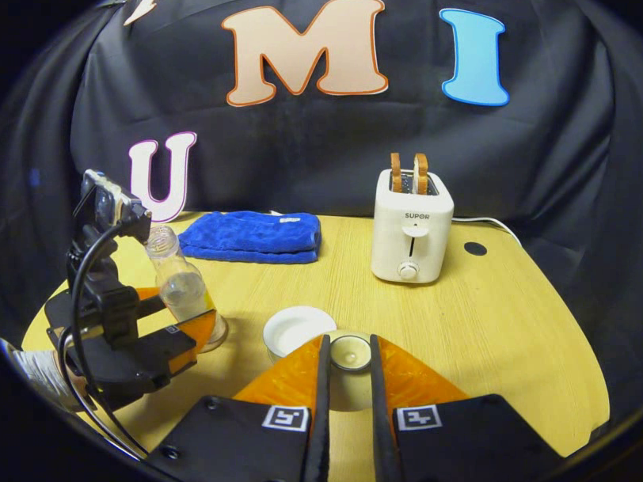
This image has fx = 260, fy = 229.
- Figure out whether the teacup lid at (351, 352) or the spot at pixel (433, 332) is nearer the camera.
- The teacup lid at (351, 352).
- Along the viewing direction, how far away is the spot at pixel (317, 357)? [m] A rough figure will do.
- Approximately 0.12 m.
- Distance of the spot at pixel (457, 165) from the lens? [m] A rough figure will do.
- Approximately 0.53 m.
